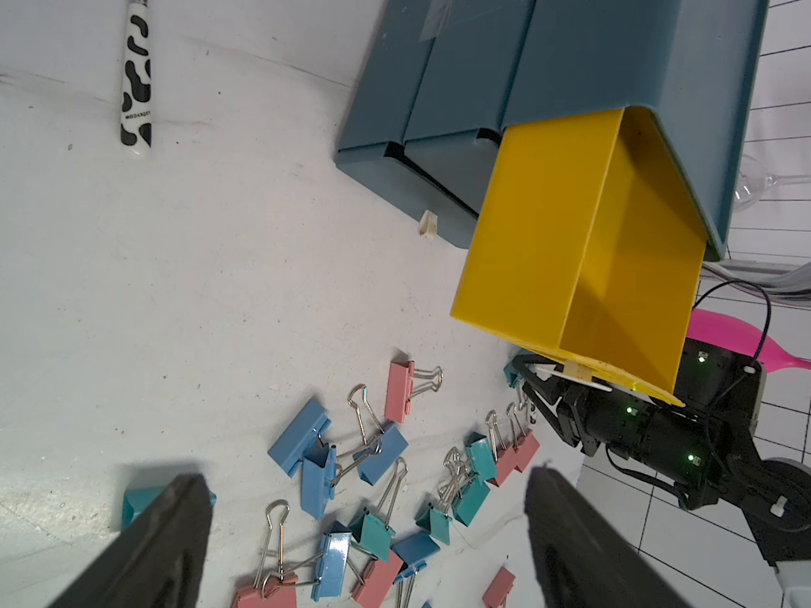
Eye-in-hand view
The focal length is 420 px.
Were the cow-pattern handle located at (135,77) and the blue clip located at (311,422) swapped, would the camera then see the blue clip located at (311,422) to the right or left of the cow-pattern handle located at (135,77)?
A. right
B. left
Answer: B.
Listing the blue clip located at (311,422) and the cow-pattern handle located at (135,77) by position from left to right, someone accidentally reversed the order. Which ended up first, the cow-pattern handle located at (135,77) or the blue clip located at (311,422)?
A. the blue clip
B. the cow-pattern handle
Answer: A.
